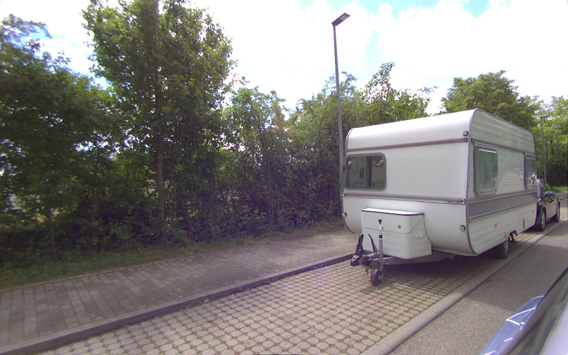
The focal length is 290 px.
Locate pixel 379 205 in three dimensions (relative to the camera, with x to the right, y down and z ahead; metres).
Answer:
(1.67, 0.51, 4.95)

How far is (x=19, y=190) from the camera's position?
499 centimetres

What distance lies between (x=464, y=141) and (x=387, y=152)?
3.94 ft

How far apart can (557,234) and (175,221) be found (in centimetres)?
957

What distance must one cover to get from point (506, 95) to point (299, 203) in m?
18.5

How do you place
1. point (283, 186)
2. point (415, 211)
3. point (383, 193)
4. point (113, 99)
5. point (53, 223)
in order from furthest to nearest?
point (283, 186)
point (113, 99)
point (53, 223)
point (383, 193)
point (415, 211)

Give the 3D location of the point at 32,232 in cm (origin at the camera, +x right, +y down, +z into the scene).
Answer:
(-468, 106, 555)

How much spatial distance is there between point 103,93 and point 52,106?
6.41ft

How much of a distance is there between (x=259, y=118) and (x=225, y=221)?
2.70 metres

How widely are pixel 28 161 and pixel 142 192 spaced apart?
2.17m

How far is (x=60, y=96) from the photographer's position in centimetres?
442

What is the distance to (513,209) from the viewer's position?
5.33 metres

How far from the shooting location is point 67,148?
216 inches

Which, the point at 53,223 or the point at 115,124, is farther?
the point at 115,124

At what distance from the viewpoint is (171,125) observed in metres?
6.82

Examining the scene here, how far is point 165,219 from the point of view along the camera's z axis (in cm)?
662

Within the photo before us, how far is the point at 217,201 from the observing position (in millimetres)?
7411

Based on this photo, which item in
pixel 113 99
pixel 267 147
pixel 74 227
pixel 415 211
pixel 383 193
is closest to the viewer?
pixel 415 211

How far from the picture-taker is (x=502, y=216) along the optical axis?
15.9ft

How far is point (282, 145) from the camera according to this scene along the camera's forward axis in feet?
29.0

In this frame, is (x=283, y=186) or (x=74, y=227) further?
(x=283, y=186)

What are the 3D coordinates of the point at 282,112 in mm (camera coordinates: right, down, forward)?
(85, -1767, 8782)

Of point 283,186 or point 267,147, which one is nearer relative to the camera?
point 267,147
